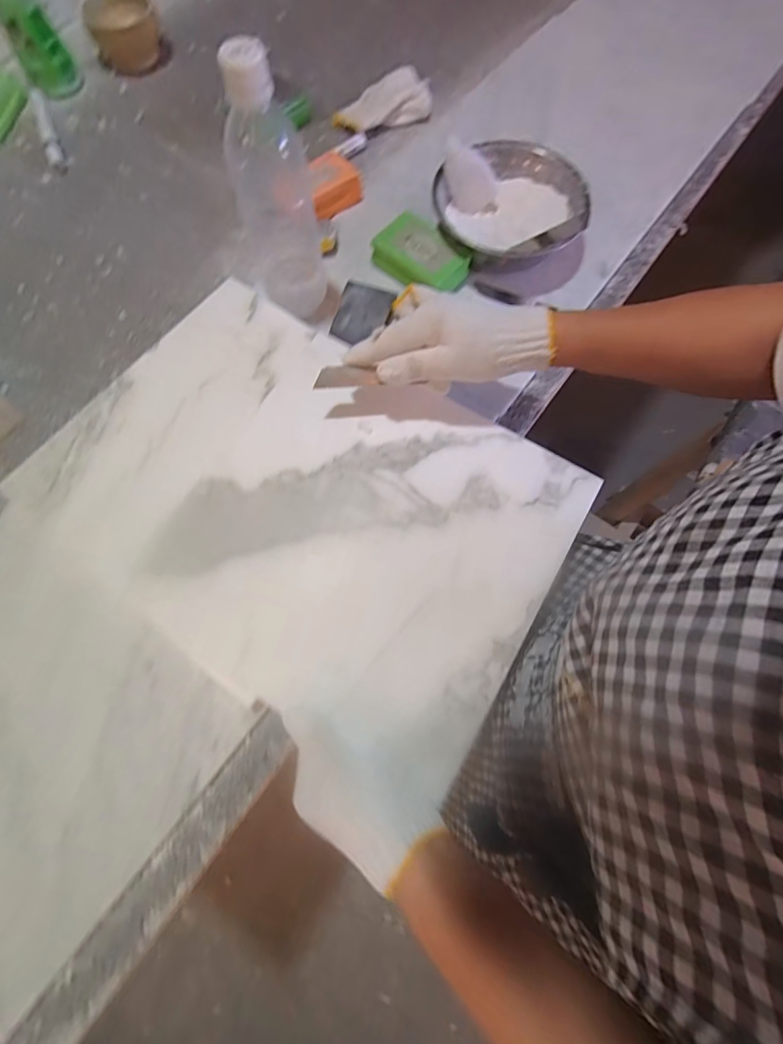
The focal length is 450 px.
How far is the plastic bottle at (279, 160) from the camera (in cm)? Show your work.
Edges: (239, 34), (304, 320)
Real size ≈ 25.8 cm
Size in pixels = √((304 - 239)² + (320 - 34)²) = 293 px
Depth = focal length × real size / size in pixels = 450 × 25.8 / 293 = 39.6 cm
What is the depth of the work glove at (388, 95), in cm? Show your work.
Edges: (333, 121), (430, 87)
Real size ≈ 13.3 cm
Size in pixels = √((430 - 333)² + (121 - 87)²) = 103 px
Depth = focal length × real size / size in pixels = 450 × 13.3 / 103 = 58.1 cm
